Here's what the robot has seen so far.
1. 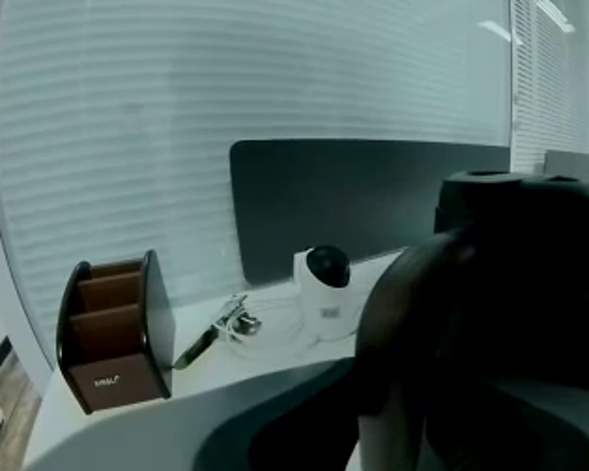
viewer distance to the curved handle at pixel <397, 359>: 7.5 cm
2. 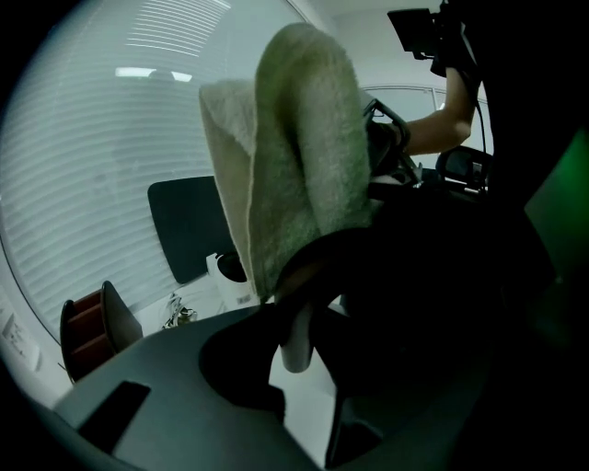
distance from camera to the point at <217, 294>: 28.1 cm
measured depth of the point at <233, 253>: 23.4 cm
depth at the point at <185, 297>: 25.6 cm
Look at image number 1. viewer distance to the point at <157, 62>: 41.1 cm
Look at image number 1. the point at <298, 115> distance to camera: 50.3 cm
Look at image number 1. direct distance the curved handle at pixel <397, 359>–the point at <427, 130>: 66.3 cm
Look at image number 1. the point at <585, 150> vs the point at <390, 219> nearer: The point at <390, 219>
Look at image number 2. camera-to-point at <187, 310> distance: 22.0 cm
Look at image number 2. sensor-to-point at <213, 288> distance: 29.7 cm
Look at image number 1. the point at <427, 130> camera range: 59.8 cm
